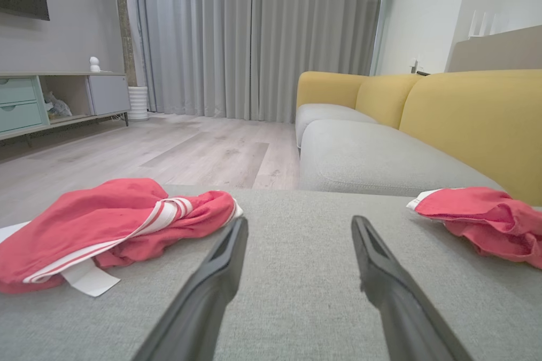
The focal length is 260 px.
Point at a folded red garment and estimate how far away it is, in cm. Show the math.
Location: (501, 227)
Opposite edges: (497, 256), (523, 202)
Size in the image = sqrt((523 - 497)^2 + (256 - 202)^2) = 60 px
Real size: about 6.0 cm
Depth = focal length * real size / size in the image = 260 * 6.0 / 60 = 26.0 cm
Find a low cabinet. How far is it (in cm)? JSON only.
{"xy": [9, 107], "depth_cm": 145.9}
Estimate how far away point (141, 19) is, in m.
3.202
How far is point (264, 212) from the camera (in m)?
0.379
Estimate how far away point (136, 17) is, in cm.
318.4
